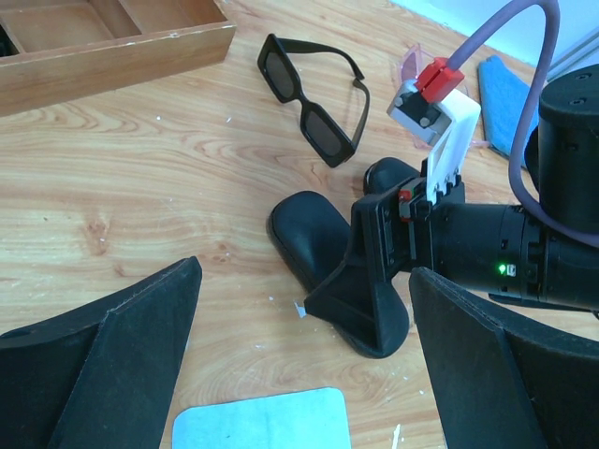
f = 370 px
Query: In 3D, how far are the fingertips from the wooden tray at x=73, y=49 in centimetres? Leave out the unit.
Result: 24.0
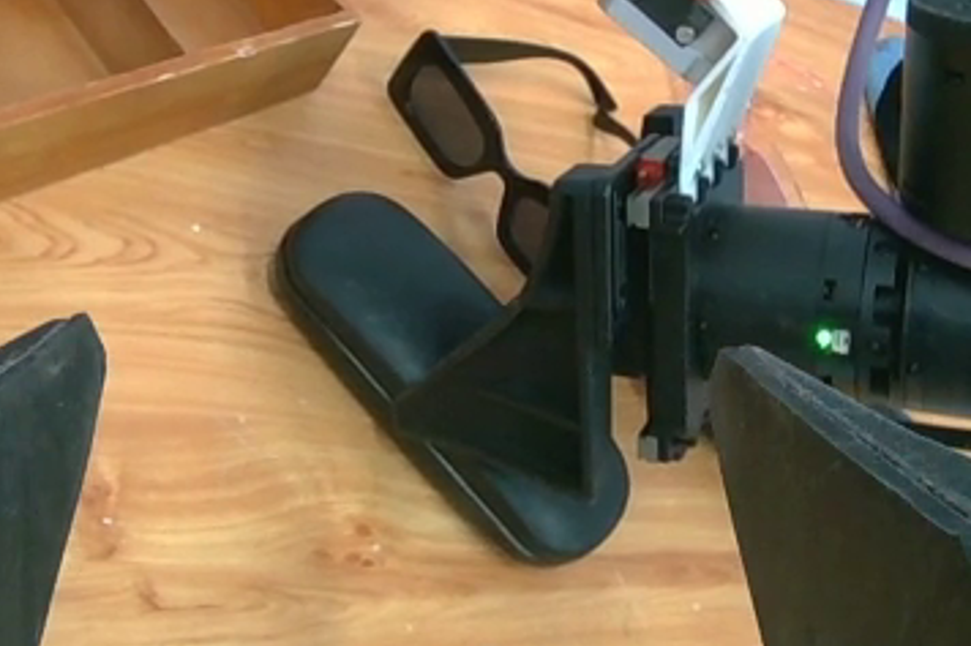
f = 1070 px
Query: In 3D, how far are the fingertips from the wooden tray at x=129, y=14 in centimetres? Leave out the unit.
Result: 28.5
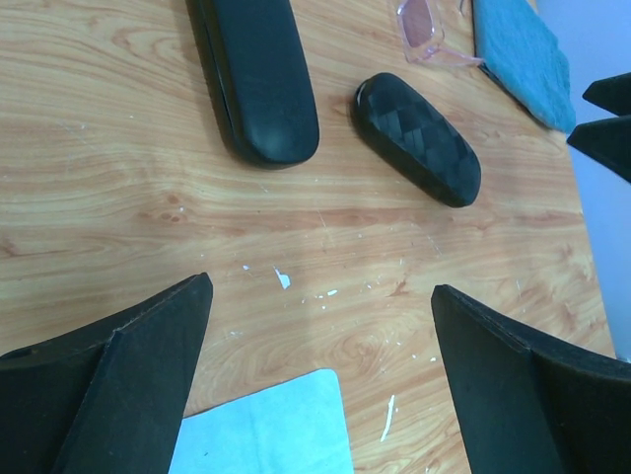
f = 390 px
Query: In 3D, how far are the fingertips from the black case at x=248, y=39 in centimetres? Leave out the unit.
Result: 16.6
